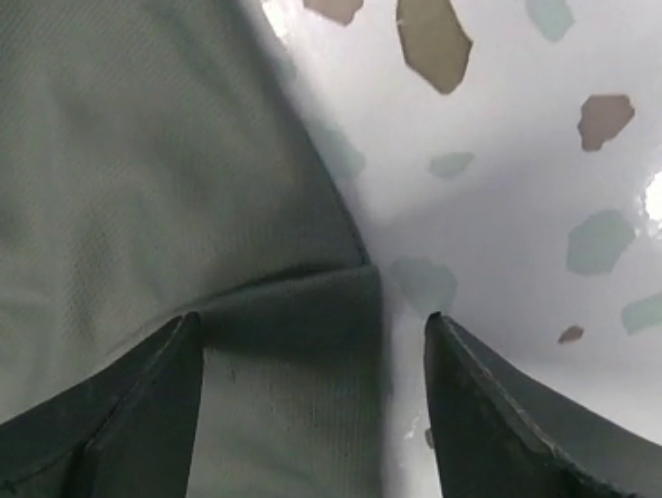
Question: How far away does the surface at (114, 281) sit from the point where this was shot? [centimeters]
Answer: Maybe 16 cm.

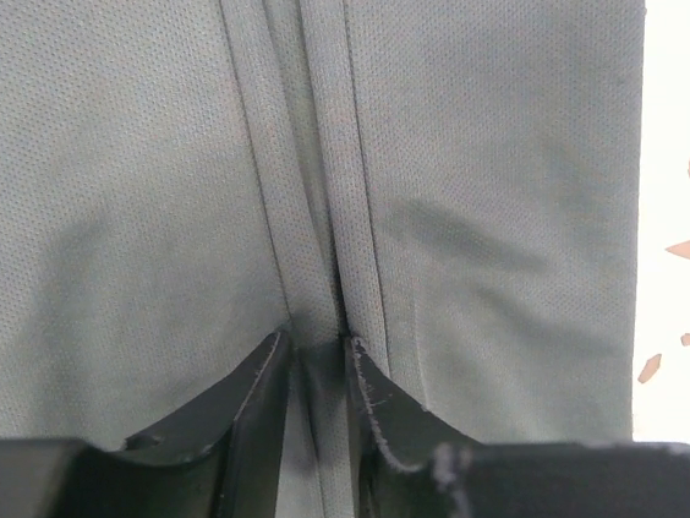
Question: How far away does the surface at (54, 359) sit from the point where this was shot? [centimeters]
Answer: Maybe 14 cm.

